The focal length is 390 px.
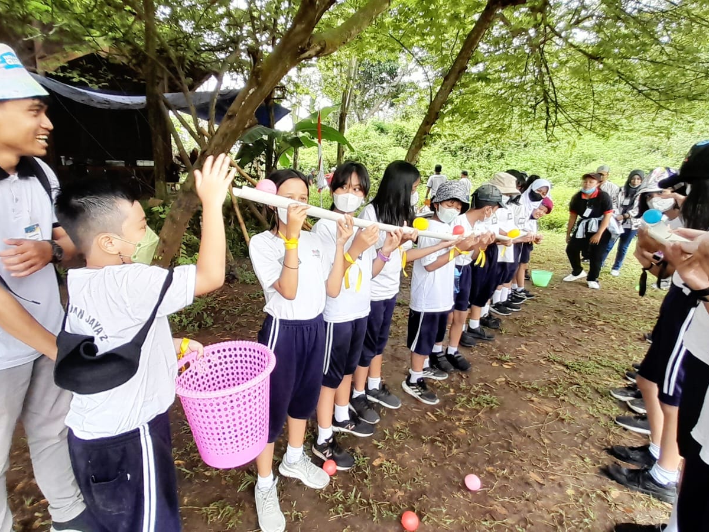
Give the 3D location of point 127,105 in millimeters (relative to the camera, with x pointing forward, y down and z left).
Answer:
(6762, -2860, 4055)

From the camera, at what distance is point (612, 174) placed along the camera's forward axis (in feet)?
54.4

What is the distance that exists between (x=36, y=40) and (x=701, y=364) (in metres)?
8.16

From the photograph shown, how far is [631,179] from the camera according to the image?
289 inches

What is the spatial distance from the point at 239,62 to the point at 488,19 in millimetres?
3303

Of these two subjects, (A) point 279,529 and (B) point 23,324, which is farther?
(A) point 279,529

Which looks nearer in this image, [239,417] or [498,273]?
[239,417]

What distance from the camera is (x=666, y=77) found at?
19.7 feet

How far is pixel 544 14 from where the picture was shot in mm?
5251

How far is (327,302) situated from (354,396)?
3.99 feet

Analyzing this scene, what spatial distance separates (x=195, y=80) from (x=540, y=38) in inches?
257

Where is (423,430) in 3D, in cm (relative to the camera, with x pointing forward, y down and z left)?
(313, 129, -53)

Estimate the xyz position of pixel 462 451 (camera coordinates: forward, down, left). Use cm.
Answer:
(292, 135, -78)

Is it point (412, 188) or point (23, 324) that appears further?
point (412, 188)

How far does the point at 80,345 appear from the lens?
122cm

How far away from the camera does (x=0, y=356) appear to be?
4.94ft

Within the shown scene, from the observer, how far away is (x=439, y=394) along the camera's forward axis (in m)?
3.66

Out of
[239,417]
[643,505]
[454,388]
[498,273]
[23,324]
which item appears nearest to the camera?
[23,324]

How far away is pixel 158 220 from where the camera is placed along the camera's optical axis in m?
6.28

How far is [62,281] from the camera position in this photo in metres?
5.24

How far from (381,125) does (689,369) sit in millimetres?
20404

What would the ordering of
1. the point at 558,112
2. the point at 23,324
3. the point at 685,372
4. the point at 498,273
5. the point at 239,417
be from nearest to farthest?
the point at 23,324 → the point at 239,417 → the point at 685,372 → the point at 498,273 → the point at 558,112

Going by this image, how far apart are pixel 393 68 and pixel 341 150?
14.7 m
